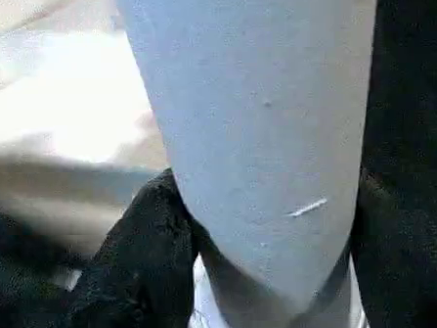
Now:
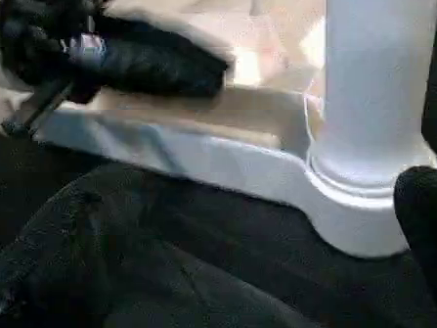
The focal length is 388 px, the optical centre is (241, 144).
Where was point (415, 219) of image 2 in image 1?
on the gripper
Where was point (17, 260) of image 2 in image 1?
on the gripper
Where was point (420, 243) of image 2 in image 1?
on the gripper
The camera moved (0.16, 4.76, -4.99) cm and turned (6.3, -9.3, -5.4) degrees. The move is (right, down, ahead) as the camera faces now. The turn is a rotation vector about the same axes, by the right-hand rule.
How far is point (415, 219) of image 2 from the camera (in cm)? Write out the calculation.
Match in image 1: it moves with the camera, so can't triangulate
Depth ≈ 8.8 cm
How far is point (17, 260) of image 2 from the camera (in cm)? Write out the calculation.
Match in image 1: it moves with the camera, so can't triangulate
Depth ≈ 6.3 cm
